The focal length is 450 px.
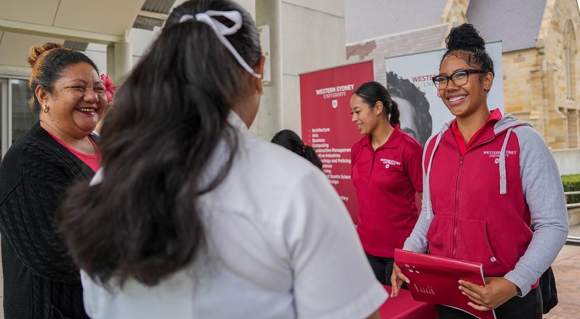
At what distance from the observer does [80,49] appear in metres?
8.94

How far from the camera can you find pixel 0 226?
1634 millimetres

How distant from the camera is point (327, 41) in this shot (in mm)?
13618

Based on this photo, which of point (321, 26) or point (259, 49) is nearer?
point (259, 49)

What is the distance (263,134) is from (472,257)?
5.87 meters

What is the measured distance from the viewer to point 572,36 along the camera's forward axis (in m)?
32.4

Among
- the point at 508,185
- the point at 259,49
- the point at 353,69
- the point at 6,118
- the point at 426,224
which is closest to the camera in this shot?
the point at 259,49

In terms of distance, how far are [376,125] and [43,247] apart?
2691 millimetres

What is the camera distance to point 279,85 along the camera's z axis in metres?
7.36

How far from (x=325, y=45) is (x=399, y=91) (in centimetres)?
788

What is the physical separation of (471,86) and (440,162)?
0.39 meters

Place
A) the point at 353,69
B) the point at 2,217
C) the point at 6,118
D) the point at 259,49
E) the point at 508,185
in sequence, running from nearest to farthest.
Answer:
the point at 259,49 → the point at 2,217 → the point at 508,185 → the point at 353,69 → the point at 6,118

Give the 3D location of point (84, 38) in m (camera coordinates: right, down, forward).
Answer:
(-3.26, -1.92, 7.02)

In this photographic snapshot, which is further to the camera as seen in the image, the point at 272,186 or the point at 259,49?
the point at 259,49

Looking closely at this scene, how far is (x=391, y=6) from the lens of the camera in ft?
103

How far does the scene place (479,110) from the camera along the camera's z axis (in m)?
2.12

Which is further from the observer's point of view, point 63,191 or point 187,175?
point 63,191

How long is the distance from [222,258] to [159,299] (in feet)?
0.60

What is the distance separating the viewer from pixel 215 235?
2.65ft

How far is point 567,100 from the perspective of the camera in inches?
1135

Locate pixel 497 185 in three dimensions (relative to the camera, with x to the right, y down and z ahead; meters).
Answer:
(0.88, 0.11, 1.91)

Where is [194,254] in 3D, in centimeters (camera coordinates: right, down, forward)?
(-17, 17, 79)

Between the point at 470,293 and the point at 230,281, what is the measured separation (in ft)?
4.28
